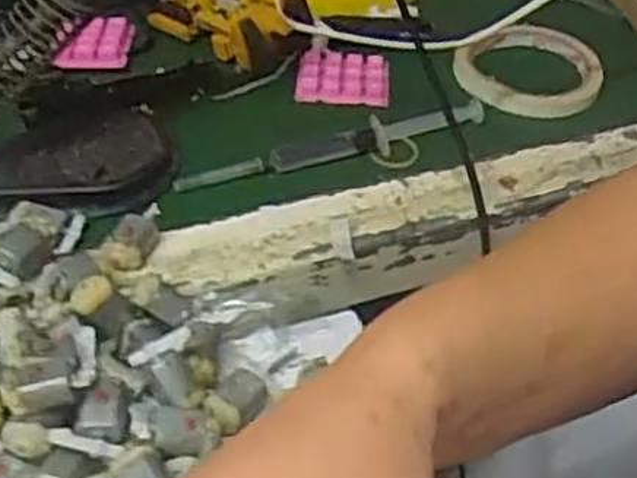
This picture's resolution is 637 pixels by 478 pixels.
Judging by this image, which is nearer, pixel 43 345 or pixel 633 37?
pixel 43 345

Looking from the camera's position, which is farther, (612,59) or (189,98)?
(612,59)

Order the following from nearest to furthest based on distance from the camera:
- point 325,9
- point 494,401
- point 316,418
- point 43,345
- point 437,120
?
1. point 316,418
2. point 494,401
3. point 43,345
4. point 437,120
5. point 325,9

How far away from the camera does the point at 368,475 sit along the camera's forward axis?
9.17 inches

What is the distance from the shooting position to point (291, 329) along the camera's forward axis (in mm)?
455

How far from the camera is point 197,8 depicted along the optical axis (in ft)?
2.070

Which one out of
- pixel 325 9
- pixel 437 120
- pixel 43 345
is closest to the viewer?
pixel 43 345

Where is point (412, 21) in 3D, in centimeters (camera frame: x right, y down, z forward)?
(6.8, -15.7, 65.2)

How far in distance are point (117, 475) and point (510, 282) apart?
0.581 ft

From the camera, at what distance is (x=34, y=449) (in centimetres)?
38.5

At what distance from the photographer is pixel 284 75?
61.0 cm

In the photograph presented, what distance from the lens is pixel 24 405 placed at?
382 millimetres

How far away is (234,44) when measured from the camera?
0.599 metres

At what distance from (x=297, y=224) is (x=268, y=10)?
19.3cm

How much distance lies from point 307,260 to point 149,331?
0.088 meters

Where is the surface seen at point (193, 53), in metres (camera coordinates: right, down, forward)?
(-0.083, -0.126, 0.626)

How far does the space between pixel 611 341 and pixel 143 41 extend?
1.277 ft

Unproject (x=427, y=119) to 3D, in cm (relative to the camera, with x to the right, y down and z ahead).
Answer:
(6.8, -7.4, 55.8)

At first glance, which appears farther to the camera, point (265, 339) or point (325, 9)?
point (325, 9)

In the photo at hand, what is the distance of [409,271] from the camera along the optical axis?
504 millimetres

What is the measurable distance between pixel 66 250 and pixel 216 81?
6.45 inches

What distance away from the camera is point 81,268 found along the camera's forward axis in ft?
1.424

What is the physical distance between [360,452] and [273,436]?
23 millimetres
